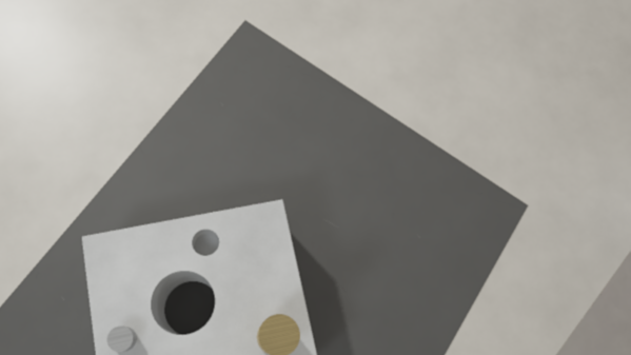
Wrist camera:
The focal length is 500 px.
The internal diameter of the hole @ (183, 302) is 5 cm.
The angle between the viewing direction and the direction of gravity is 20°.
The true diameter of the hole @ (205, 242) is 2 cm.
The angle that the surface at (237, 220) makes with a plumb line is 90°.
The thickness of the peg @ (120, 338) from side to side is 2 cm.
